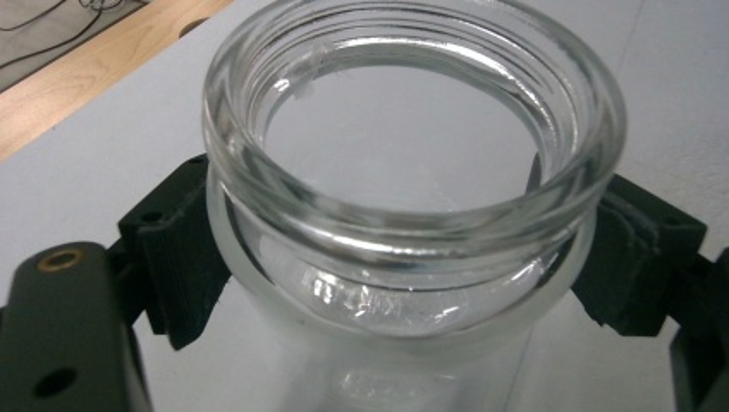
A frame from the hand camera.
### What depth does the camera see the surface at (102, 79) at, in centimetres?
27.9

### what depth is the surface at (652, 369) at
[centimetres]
15.2

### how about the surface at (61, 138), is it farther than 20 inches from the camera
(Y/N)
N

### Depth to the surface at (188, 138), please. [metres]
0.227

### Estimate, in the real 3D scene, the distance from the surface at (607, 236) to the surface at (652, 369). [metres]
0.118

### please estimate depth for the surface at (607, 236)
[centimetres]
7.8

